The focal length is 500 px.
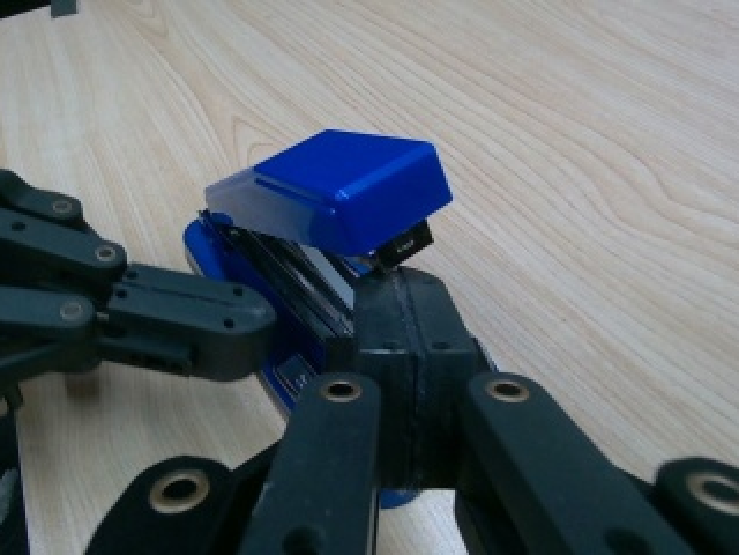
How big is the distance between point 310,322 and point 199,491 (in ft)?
0.301

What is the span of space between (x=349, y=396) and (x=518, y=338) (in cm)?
11.0

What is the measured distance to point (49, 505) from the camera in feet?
0.462

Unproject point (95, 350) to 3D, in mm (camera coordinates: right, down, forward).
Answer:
(-67, 18, 120)

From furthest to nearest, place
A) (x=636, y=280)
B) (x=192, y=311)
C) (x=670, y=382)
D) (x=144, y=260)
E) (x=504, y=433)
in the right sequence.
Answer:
(x=144, y=260) > (x=636, y=280) > (x=670, y=382) > (x=192, y=311) > (x=504, y=433)

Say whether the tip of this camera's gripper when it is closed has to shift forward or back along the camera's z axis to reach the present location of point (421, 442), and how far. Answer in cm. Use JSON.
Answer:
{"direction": "back", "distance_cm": 3.3}

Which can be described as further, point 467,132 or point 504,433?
point 467,132

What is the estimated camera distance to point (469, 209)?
0.688ft

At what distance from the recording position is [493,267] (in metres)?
0.188

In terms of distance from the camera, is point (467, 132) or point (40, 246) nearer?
point (40, 246)

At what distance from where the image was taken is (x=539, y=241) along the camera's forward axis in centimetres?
19.5

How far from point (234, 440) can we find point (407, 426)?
89 millimetres

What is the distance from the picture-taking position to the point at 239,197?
0.128m

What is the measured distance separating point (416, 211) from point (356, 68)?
24.2 cm

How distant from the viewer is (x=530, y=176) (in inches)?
8.67

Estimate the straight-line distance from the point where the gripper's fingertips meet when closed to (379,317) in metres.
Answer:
0.025

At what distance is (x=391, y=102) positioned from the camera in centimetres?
26.9

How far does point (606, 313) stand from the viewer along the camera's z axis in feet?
0.560

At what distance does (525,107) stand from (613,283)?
11.7cm

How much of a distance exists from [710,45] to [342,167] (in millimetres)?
294

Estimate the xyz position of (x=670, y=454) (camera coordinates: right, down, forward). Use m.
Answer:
(0.082, 0.048, 0.139)

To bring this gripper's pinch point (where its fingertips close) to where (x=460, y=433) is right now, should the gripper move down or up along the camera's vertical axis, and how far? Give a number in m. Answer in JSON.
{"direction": "down", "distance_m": 0.017}

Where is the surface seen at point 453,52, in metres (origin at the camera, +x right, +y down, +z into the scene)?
(0.050, -0.134, 0.300)

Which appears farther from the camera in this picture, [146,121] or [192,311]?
[146,121]

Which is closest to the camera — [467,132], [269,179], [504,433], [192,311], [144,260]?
[504,433]

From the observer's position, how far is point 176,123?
0.898 ft

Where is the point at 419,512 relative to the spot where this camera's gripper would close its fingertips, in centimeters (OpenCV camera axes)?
(0.8, 5.5, 2.0)
